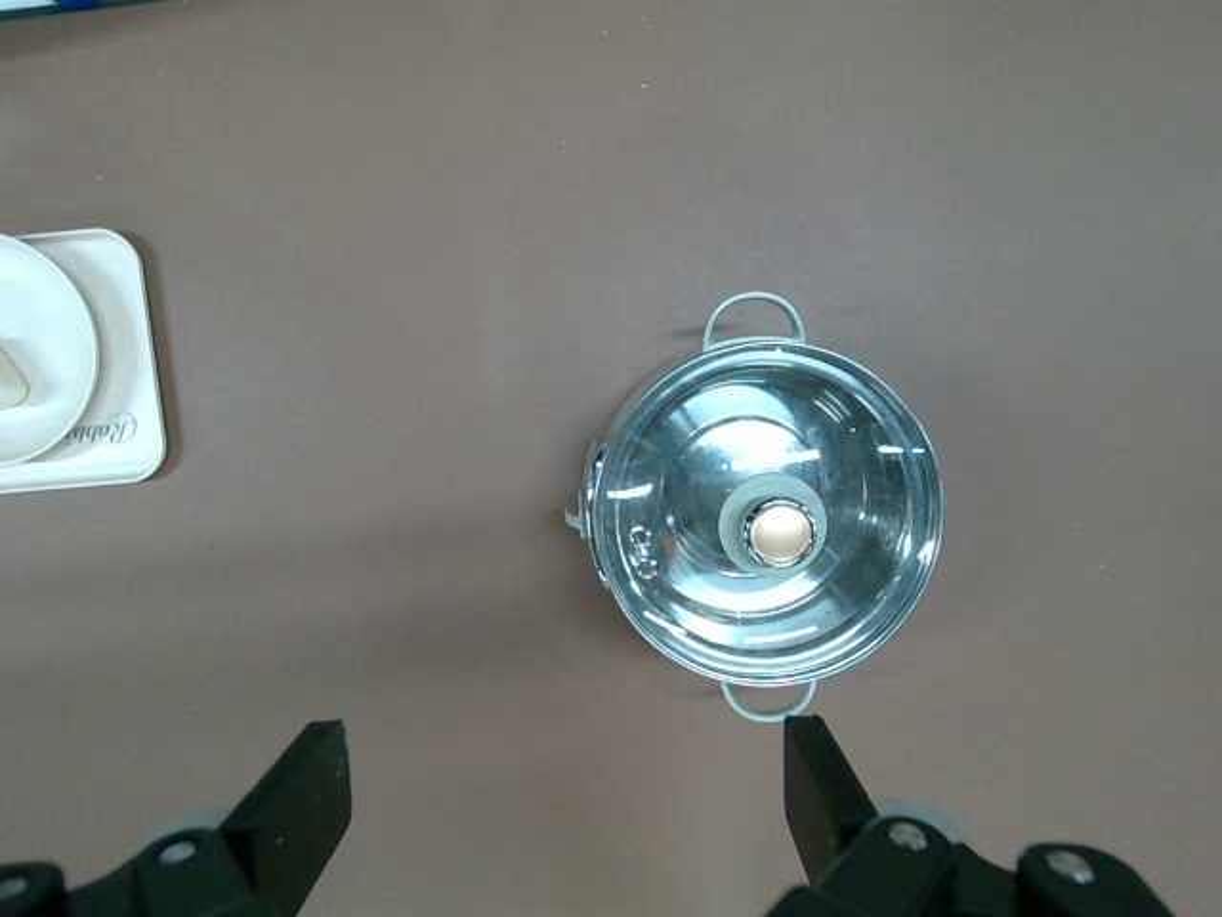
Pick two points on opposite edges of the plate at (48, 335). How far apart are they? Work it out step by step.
Real size ~ 16.2 cm
Edges: (49, 260), (49, 447)
Size in pixels = 447 - 260 = 187 px
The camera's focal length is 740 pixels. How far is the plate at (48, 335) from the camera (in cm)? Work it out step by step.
Depth = focal length * real size / size in pixels = 740 * 16.2 / 187 = 64.1 cm
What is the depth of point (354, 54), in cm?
61.7
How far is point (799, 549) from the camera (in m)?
0.46
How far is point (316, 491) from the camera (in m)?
0.65
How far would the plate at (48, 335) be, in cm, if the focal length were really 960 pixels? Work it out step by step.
Depth = focal length * real size / size in pixels = 960 * 16.2 / 187 = 83.2 cm
